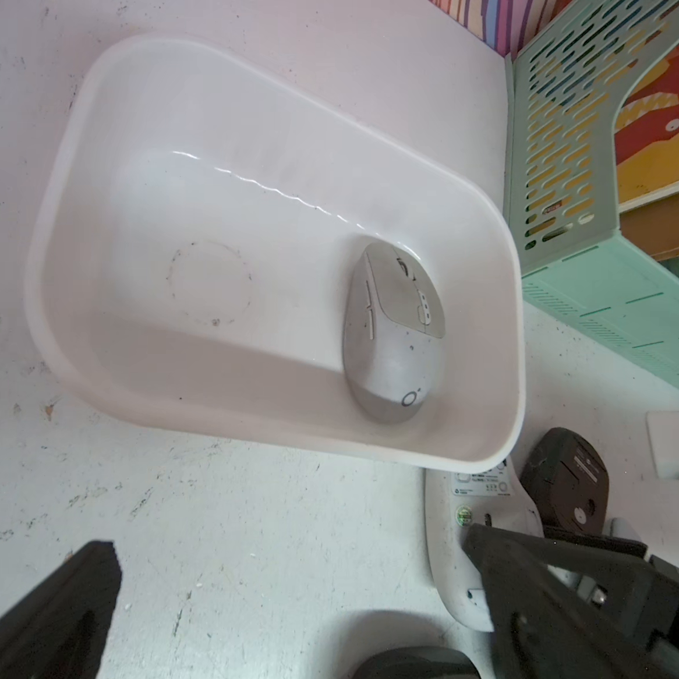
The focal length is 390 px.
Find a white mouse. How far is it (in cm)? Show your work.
Location: (395, 311)
Endpoints: (386, 422), (401, 250)
Size in pixels = sqrt((401 - 386)^2 + (422 - 250)^2) = 173 px
Real size: about 10.6 cm
Distance from the camera = focal length * real size / size in pixels = 390 * 10.6 / 173 = 23.9 cm
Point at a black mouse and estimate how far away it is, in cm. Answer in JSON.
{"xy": [407, 673], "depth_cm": 19.7}
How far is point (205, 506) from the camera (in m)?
0.197
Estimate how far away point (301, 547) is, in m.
0.214
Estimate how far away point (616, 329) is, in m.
0.345
